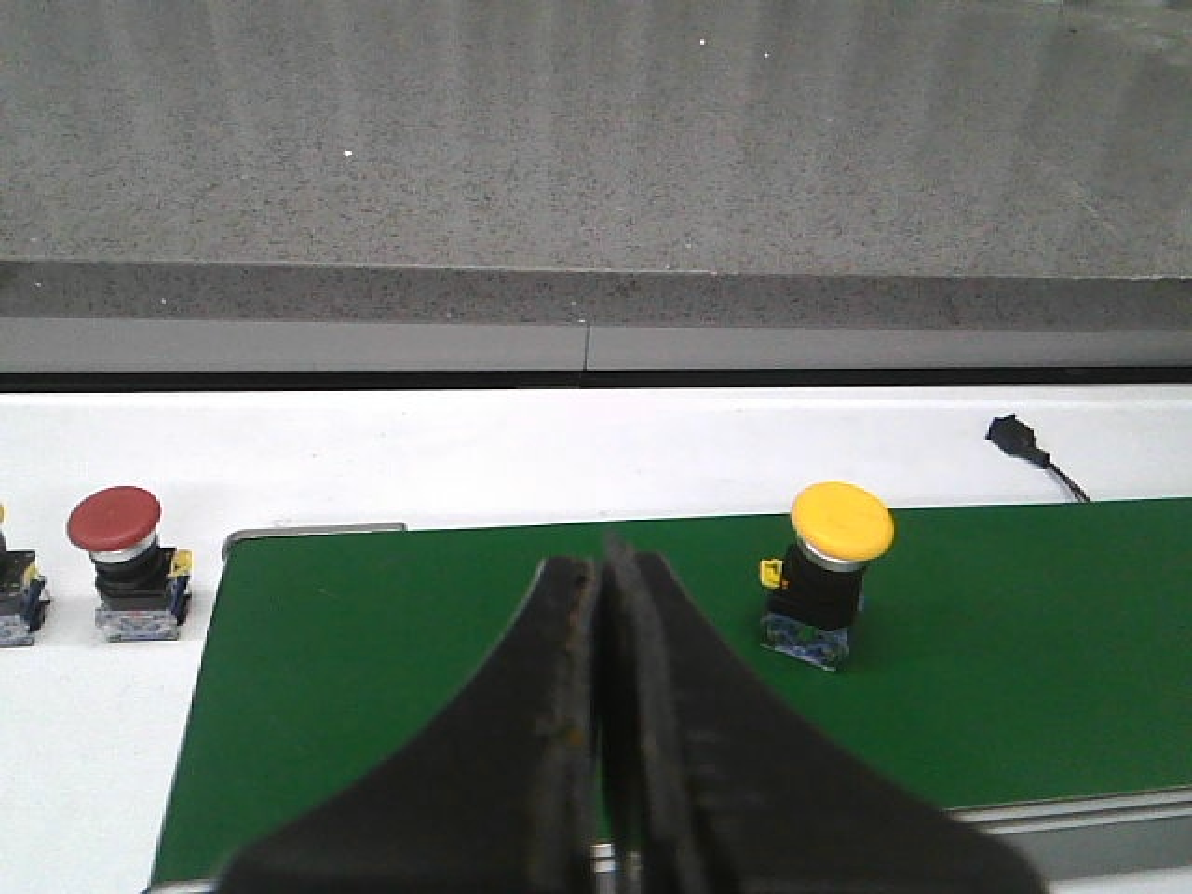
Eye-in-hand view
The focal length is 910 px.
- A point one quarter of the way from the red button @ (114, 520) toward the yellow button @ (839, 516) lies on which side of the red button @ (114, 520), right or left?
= right
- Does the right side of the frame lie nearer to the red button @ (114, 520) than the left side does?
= no
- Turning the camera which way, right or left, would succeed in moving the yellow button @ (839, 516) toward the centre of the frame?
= right
